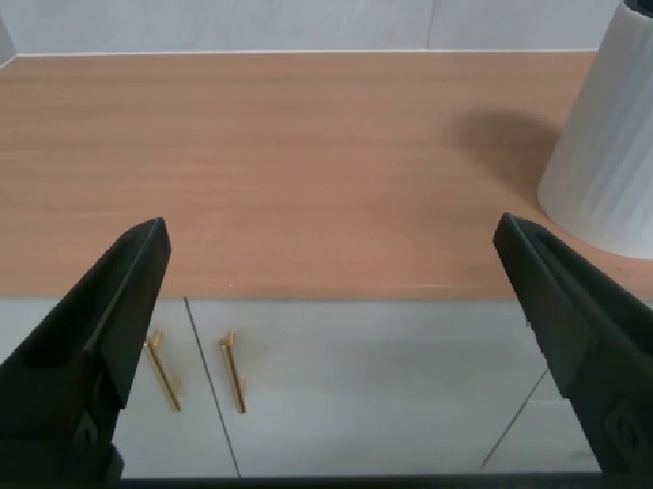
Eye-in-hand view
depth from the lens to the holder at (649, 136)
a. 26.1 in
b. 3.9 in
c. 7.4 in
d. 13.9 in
d
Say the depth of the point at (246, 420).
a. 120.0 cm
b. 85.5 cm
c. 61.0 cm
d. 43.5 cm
c
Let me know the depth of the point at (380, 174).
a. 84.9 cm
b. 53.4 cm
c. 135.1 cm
b
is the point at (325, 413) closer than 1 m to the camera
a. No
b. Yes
b
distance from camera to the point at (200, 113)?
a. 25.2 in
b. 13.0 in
a
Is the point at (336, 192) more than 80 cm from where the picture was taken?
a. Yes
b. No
b
